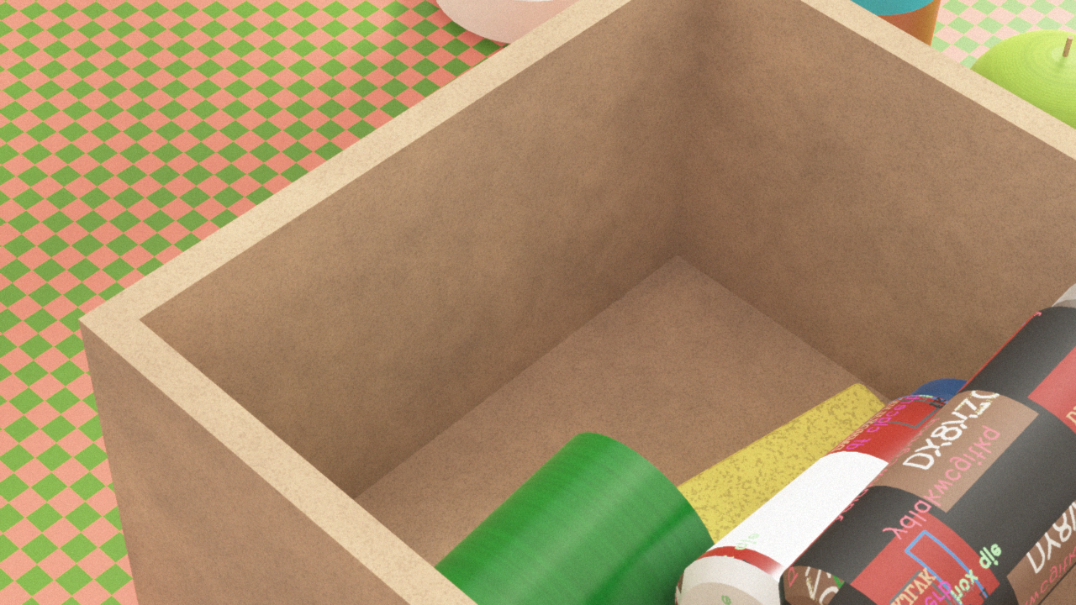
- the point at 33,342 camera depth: 84.0 cm
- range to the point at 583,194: 78.9 cm
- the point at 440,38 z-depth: 98.4 cm
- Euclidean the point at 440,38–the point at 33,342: 26.3 cm
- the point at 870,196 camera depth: 76.8 cm
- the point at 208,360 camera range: 66.0 cm
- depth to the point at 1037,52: 87.1 cm
